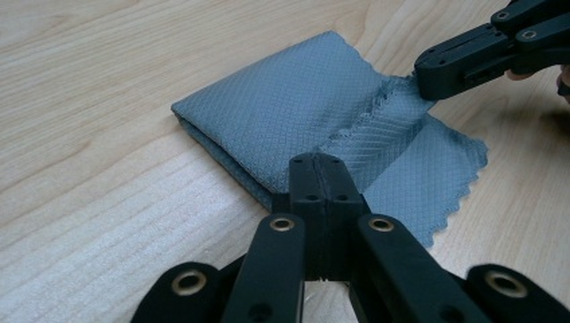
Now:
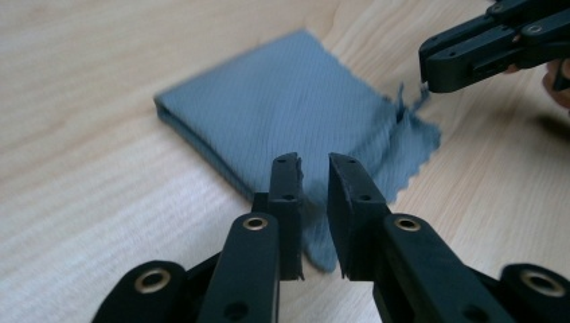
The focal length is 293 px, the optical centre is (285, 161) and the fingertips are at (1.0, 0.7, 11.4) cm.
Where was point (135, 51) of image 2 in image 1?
[159, 61]
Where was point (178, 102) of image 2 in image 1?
[197, 111]
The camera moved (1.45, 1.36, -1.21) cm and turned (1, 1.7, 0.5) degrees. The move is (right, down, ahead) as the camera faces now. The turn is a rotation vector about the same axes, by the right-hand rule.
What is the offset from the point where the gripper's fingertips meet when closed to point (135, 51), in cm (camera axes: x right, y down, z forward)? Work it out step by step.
In image 1: (159, 61)
Lens distortion: small
With the camera's turn undone = (159, 61) rotated by (-1, -1.7, -0.5) degrees = (148, 67)
Shift in y = 67 - 51 = 16 px
Pixels from centre = 67 - 161 = -94 px
Depth = (focal length * move down - pixels from centre * move ahead) / shift = (293 * 1.36 - (-94) * (-1.21)) / 16 = (398.48 - 113.74) / 16 = 284.74 / 16 = 17.8 cm
Right of the camera = (x - centre x) * depth / focal length = (135 - 285) * 17.8 / 293 = -9.1 cm
Down from the camera = (y - centre y) * depth / focal length = (51 - 161) * 17.8 / 293 = -6.7 cm
From the fingertips = (right, down, depth) - fingertips = (-9.1, -6.7, 17.8) - (1.0, 0.7, 11.4) = (-10.1, -7.4, 6.4) cm
Between the fingers? no
